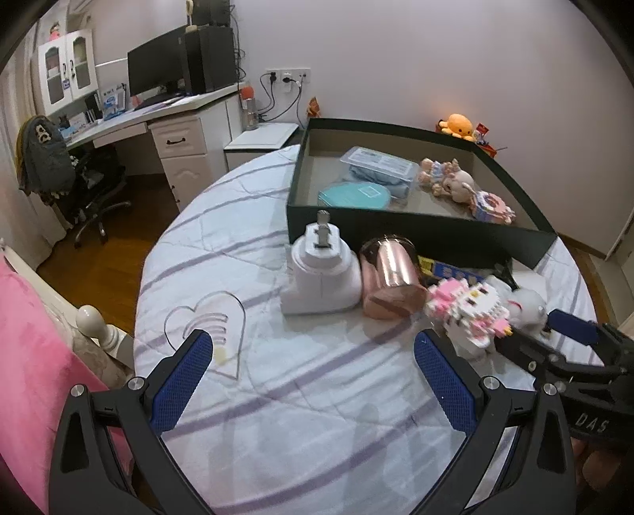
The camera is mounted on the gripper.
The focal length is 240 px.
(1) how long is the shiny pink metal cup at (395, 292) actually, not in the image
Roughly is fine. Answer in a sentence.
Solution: Measured end to end, the shiny pink metal cup at (395, 292) is approximately 59mm.
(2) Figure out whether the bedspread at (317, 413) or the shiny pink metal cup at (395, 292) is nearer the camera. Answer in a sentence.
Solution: Measured from the camera, the closer of the shiny pink metal cup at (395, 292) and the bedspread at (317, 413) is the bedspread.
